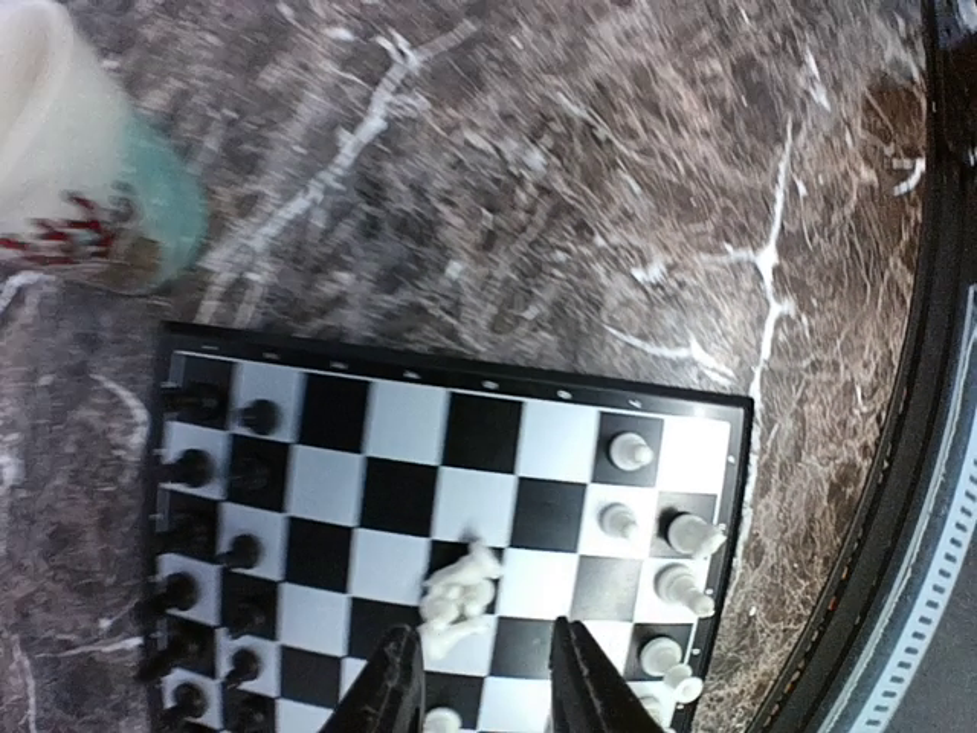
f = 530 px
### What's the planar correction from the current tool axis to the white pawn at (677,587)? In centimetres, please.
It's 8.5 centimetres to the right and 8.2 centimetres down.

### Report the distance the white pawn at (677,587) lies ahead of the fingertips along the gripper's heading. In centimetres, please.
8.5 centimetres forward.

